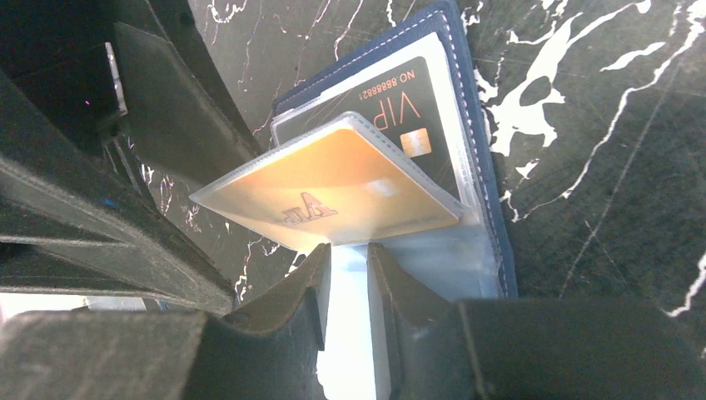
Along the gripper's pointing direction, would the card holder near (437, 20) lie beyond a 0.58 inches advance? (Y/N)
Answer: Y
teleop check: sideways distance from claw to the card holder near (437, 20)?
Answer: right 1.4 inches
